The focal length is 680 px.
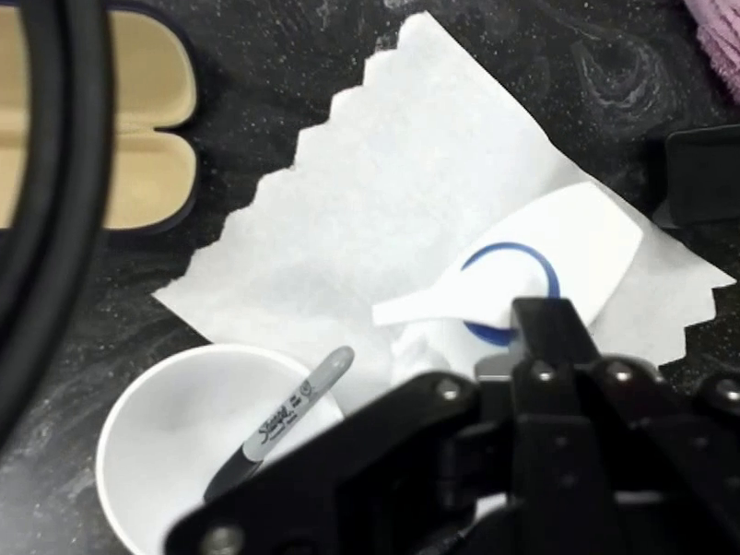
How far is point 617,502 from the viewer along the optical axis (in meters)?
0.089

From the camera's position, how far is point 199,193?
13.90 inches

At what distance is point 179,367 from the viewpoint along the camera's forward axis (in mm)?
318

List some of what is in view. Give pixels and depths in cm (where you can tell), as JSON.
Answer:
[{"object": "bowl", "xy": [159, 440], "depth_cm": 34.2}, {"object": "marker", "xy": [292, 411], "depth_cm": 30.7}, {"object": "pump", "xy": [500, 292]}]

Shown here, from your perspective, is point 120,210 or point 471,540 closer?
point 471,540

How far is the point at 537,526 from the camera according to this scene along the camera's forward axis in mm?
79

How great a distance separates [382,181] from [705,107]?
0.584 ft

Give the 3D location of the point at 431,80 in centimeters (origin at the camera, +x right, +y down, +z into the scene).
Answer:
(3.2, -10.2, 34.6)

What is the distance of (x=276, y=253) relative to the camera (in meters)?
0.354

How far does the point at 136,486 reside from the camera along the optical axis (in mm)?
333

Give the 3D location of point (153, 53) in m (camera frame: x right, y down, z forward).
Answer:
(-0.097, -0.101, 0.311)

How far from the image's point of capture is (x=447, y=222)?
35.5 cm

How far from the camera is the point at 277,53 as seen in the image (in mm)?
344

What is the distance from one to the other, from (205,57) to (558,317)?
259 millimetres

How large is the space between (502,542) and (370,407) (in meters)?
0.037

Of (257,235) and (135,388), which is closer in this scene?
(135,388)

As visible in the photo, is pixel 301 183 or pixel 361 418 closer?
pixel 361 418
